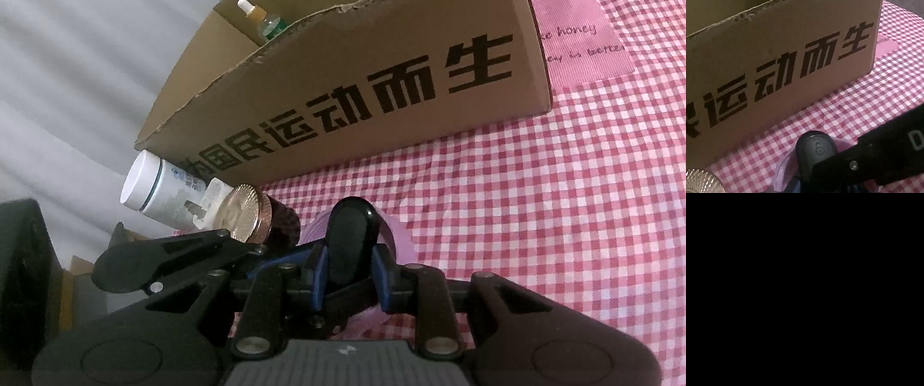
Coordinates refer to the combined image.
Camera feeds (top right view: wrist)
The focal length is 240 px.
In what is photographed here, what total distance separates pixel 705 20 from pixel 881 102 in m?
0.267

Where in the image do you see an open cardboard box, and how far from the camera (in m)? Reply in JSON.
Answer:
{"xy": [760, 63], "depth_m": 0.156}

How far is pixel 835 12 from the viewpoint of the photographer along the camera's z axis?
165 mm

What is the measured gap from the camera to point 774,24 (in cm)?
14.4

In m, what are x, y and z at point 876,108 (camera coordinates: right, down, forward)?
(0.063, 0.010, 0.204)

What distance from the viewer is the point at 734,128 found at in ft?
0.578

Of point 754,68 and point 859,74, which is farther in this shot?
point 859,74

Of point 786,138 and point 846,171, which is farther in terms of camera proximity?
point 786,138

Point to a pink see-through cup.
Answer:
[783, 174]

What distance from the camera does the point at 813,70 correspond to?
0.189 metres

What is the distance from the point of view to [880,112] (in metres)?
0.201

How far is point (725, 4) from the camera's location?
1.044 ft

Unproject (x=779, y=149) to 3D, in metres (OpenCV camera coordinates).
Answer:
(-0.021, 0.042, 0.185)

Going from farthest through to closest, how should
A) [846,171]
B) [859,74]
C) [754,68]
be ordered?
[859,74]
[754,68]
[846,171]

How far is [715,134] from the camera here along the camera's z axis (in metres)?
0.168

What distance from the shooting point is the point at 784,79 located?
177 millimetres

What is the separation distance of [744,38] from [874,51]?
0.132m

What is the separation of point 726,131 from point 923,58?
222 millimetres

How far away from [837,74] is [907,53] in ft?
0.350
